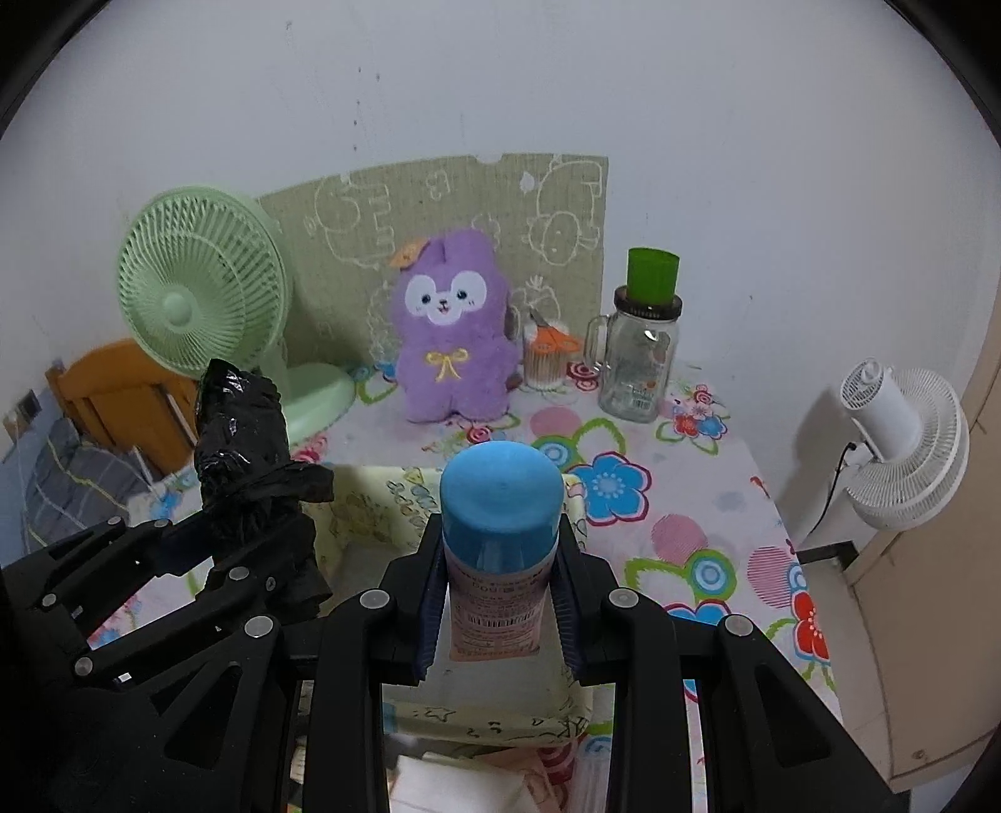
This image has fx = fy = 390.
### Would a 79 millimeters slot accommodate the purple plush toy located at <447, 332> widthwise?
No

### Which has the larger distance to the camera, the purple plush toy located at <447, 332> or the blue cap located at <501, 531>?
The purple plush toy

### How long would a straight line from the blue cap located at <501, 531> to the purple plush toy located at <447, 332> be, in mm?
About 347 millimeters

